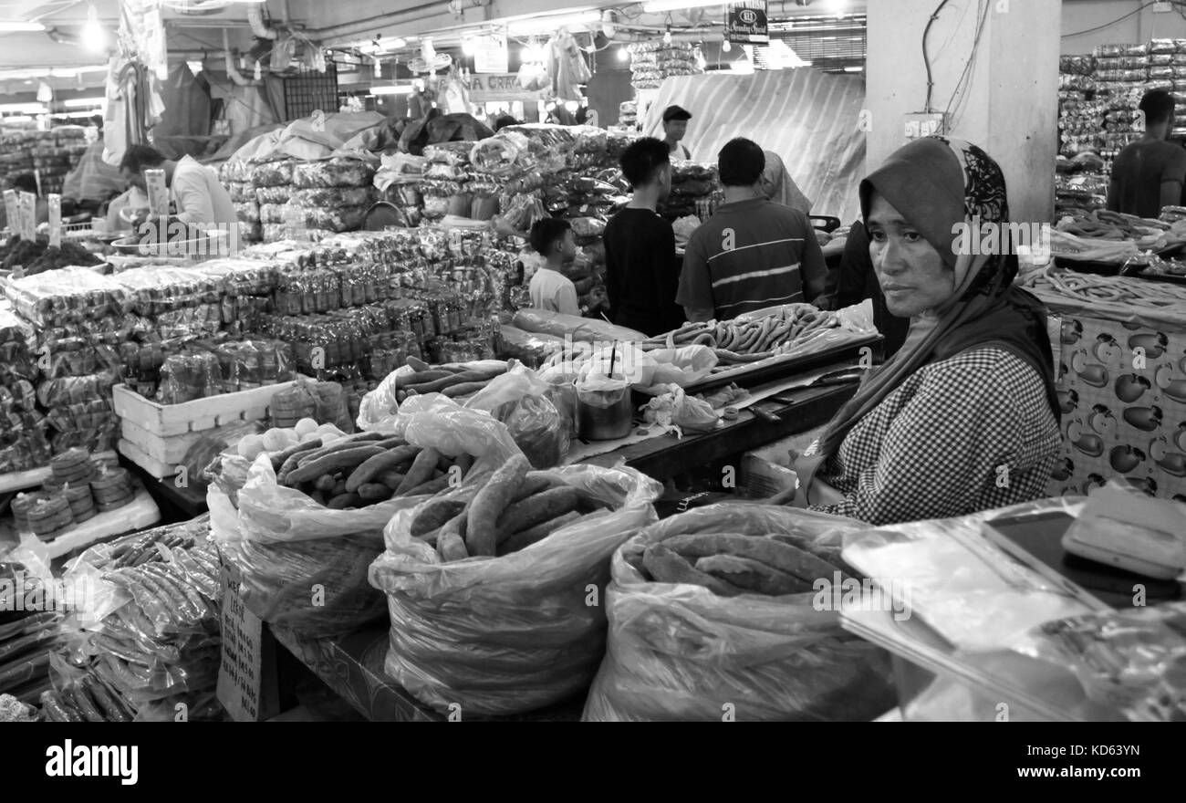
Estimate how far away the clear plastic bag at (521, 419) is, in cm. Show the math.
Edge pixels: (488, 382), (568, 452)
Physical size ≈ 30.7 cm
Size in pixels = √((568 − 488)² + (452 − 382)²) = 106 px
Focal length ≈ 1000 px
Depth = focal length × physical size / size in pixels = 1000 × 30.7 / 106 = 289.6 cm
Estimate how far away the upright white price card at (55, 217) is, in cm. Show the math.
Edge pixels: (55, 194), (56, 247)
Physical size ≈ 32.3 cm
Size in pixels = √((56 − 55)² + (247 − 194)²) = 53 px
Depth = focal length × physical size / size in pixels = 1000 × 32.3 / 53 = 609.4 cm
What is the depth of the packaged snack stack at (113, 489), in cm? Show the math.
Edge pixels: (92, 494), (134, 482)
Physical size ≈ 20.8 cm
Size in pixels = √((134 − 92)² + (494 − 482)²) = 44 px
Depth = focal length × physical size / size in pixels = 1000 × 20.8 / 44 = 472.7 cm
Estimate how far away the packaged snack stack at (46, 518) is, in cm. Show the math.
Edge pixels: (25, 518), (73, 518)
Physical size ≈ 21.6 cm
Size in pixels = 73 − 25 = 48 px
Depth = focal length × physical size / size in pixels = 1000 × 21.6 / 48 = 450.0 cm
